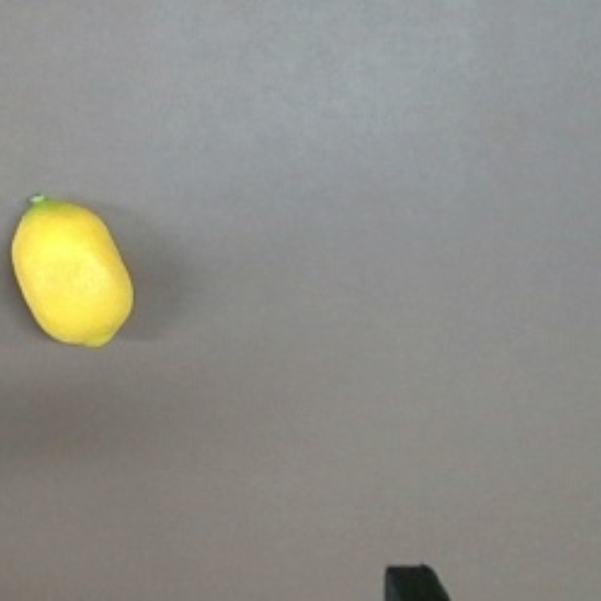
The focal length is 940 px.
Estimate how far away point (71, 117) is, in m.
0.559
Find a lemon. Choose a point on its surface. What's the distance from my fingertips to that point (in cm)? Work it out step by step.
Where the fingertips would meet: at (111, 580), depth: about 16.4 cm
Lemon: at (66, 260), depth: about 51.1 cm
Ahead = object depth - fingertip depth = 51.1 - 16.4 = 34.7 cm
Right of the fingertips: about -4.7 cm
Down from the fingertips: about -4.8 cm
Total distance = sqrt(ahead^2 + right^2 + down^2) = sqrt(34.7^2 + (-4.7)^2 + (-4.8)^2) = 35.3 cm
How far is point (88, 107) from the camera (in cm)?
55.9
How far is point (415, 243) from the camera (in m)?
0.565
